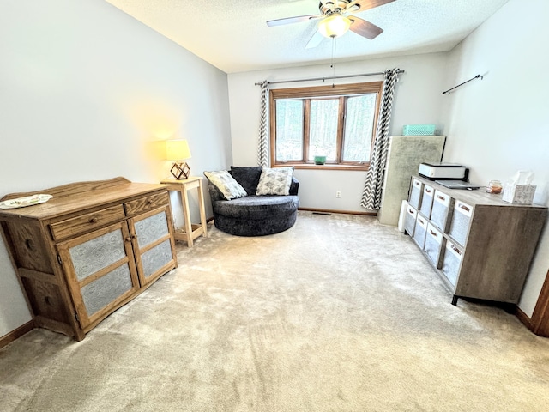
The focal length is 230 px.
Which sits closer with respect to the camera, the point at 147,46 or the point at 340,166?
the point at 147,46

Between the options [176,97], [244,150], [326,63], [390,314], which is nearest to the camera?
[390,314]

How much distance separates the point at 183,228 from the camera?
9.69ft

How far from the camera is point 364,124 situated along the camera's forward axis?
3.67 meters

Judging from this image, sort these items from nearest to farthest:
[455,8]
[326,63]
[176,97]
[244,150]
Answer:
[455,8], [176,97], [326,63], [244,150]

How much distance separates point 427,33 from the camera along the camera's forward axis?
2512 millimetres

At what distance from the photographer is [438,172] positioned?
2.44m

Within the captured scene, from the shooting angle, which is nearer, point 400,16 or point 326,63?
point 400,16

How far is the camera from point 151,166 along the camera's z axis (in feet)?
8.25

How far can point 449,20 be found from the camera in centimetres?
222

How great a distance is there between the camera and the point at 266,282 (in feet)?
6.73

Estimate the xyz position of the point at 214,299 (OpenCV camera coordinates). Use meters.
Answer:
(-0.48, 0.76, 1.85)

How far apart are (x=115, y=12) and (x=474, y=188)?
353cm

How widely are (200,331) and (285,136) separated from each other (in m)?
3.37

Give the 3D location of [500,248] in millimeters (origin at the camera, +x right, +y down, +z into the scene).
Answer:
(1563, 294, 1573)

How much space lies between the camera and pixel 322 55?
123 inches

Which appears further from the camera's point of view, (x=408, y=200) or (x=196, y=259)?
(x=408, y=200)

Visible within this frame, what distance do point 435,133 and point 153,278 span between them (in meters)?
3.95

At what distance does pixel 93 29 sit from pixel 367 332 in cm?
311

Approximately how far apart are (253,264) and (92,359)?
1.36 metres

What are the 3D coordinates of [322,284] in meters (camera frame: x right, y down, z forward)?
(0.42, 0.70, 2.03)

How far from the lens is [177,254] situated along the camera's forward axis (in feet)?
8.52

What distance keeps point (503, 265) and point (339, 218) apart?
7.24 ft
